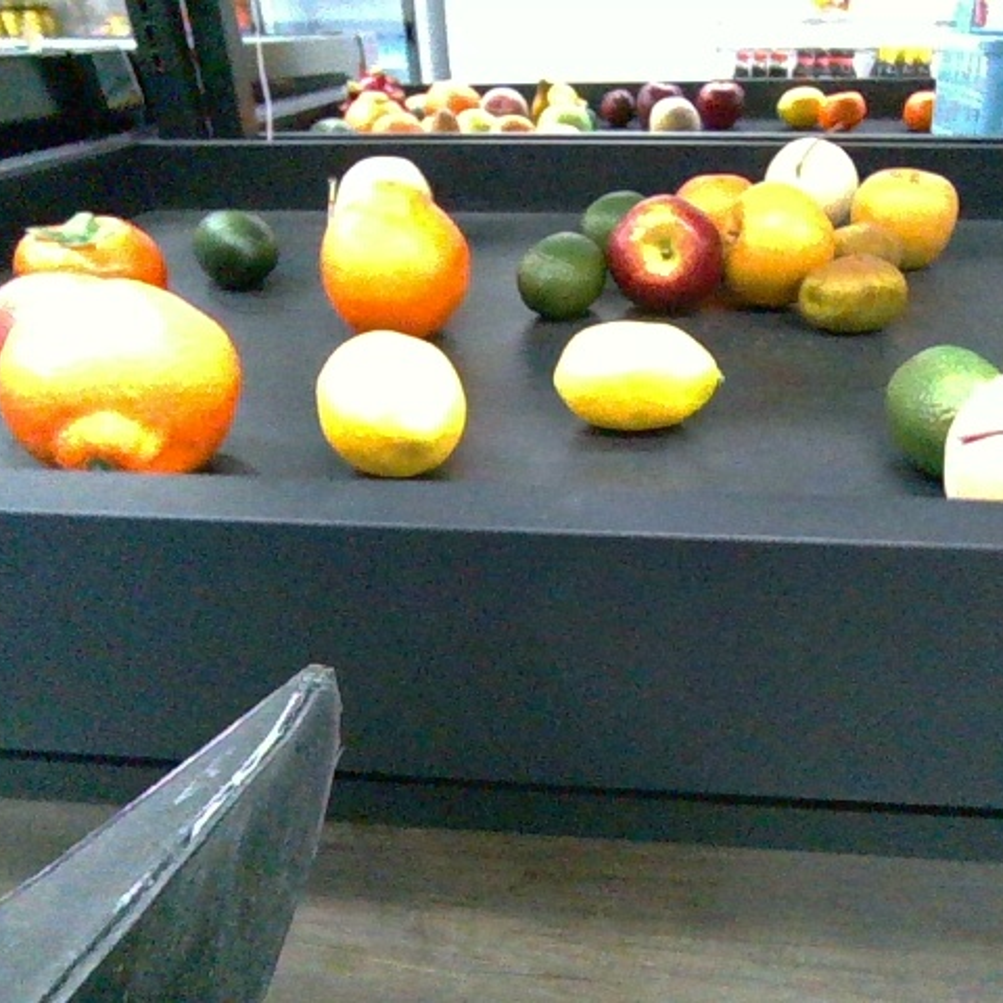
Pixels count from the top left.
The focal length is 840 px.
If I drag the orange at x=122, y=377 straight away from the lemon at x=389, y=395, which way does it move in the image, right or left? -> left
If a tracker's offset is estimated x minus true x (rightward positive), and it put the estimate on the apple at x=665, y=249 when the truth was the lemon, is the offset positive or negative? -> positive
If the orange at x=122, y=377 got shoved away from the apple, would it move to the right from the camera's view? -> no
